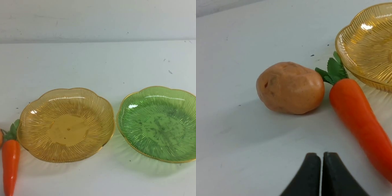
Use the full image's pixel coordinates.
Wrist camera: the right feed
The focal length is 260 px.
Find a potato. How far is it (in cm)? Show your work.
Position in the image: (290, 87)
Opposite edges: (256, 82), (324, 94)
Apparent span = √((324 − 256)² + (94 − 82)²) = 69 px
True span ≈ 8.5 cm
Depth = focal length × true span / apparent span = 260 × 8.5 / 69 = 32.0 cm
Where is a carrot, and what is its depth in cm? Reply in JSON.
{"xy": [366, 126], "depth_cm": 26.2}
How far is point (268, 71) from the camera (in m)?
0.314
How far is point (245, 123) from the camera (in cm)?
34.3
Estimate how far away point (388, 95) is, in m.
0.337
